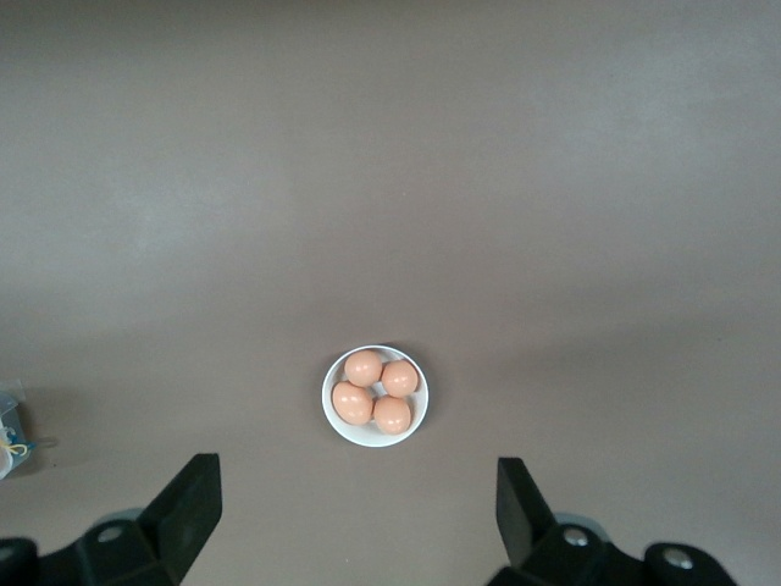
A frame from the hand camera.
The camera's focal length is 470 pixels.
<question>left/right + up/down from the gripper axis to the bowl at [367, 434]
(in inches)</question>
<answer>The sideways and vertical offset from the gripper's axis to the bowl at [367, 434] is 0.6 in to the left and 5.7 in down.</answer>
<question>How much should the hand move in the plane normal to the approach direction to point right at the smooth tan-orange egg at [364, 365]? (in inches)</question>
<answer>Move 0.7 in to the left and 2.3 in down.</answer>
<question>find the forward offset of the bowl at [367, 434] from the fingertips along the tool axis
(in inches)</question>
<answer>About 14.6 in, forward only.</answer>
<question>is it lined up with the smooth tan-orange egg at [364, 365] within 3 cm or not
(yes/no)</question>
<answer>no</answer>
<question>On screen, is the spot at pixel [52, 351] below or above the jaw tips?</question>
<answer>The spot at pixel [52, 351] appears above the jaw tips in the photo.</answer>
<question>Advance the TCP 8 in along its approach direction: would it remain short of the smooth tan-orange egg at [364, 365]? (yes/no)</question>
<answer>yes</answer>
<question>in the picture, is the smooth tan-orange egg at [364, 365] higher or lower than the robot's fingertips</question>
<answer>In the picture, the smooth tan-orange egg at [364, 365] appears higher than the robot's fingertips.</answer>
